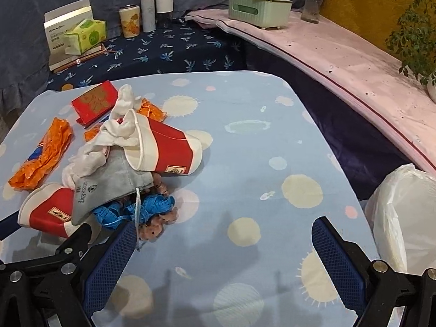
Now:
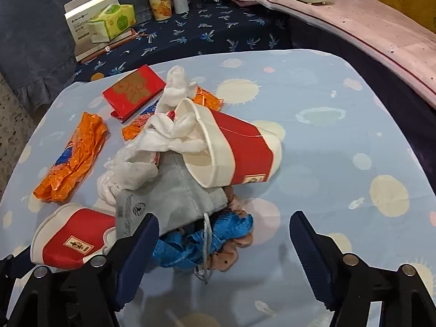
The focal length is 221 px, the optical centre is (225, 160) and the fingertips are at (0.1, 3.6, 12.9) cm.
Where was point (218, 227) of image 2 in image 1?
[147, 203]
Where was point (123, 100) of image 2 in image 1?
[87, 109]
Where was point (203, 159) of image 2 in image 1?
[137, 151]
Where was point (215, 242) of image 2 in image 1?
[144, 213]
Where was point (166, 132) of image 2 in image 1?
[113, 132]
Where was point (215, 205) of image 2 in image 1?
[144, 183]
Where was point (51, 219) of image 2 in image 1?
[37, 192]
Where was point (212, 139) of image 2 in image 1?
[143, 137]
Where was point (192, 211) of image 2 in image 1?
[128, 186]
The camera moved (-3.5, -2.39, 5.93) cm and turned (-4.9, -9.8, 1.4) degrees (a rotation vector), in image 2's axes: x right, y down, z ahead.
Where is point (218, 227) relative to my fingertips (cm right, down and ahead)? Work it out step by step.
Same point in image 1: (147, 203)
Lens distortion: small
Without the rotation = (147, 203) rotated by (4.9, 9.8, -1.4) degrees = (189, 184)
Disparity in y = 184 - 227 = -43 px
Pixels from centre = 184 - 160 = 24 px
Depth = (focal length * move down - pixels from centre * move ahead) / disparity = (221 * (-2.39) - 24 * 5.93) / (-43) = (-528.19 - 142.32) / (-43) = -670.51 / (-43) = 15.6 cm
Right of the camera: about -0.5 cm
Down from the camera: about 4.9 cm
From the fingertips = (right, down, depth) - fingertips = (-0.5, 4.9, 15.6) - (0.1, 3.6, 12.9) = (-0.6, 1.3, 2.7) cm
Between the fingers? no
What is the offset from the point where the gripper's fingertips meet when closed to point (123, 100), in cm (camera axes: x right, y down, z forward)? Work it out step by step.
Same point in image 1: (87, 109)
Lens distortion: too large to triangulate
Estimated depth: about 27.6 cm
Right of the camera: about -14.3 cm
Down from the camera: about -8.4 cm
From the fingertips = (right, down, depth) - fingertips = (-14.3, -8.4, 27.6) - (0.1, 3.6, 12.9) = (-14.4, -12.0, 14.7) cm
Between the fingers? no
